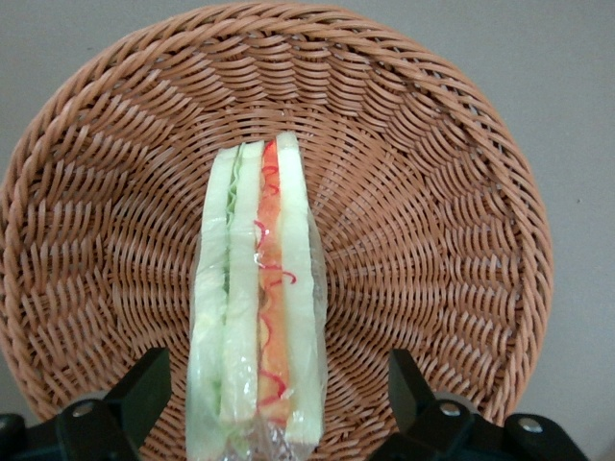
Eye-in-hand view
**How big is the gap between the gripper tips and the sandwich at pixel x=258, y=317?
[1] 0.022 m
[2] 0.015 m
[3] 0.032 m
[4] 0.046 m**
[3] 0.032 m

